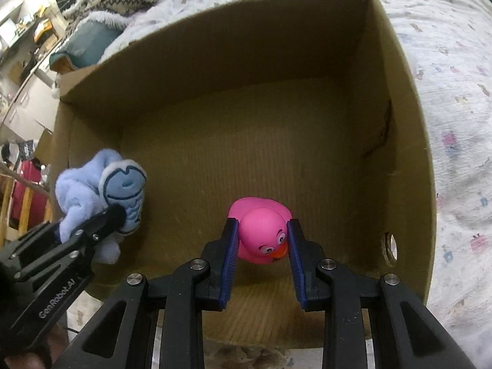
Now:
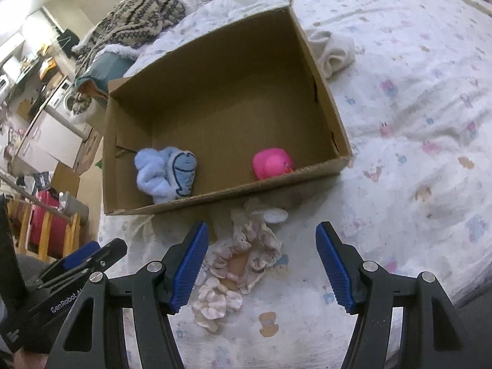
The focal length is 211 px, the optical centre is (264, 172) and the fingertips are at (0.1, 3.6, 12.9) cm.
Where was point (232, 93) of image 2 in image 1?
[236, 105]
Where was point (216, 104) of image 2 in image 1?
[209, 118]
